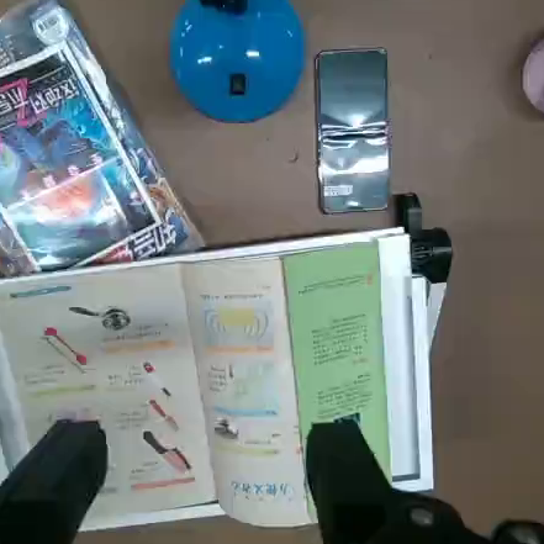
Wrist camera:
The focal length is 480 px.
Q: If this photo were mirrored horizontally, which would appear on the left, the book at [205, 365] or the green page?
A: the green page
Q: Looking from the bottom of the picture upward, is the green page seen later than the book?
A: yes
Q: To keep a tool well away from the plastic-sleeved blue booklet, on which side of the book should it wait, right or left in the image?
A: right
Q: If the plastic-sleeved blue booklet and the green page swapped places, on which side of the plastic-sleeved blue booklet would the green page then be in the image, left or right?
A: left
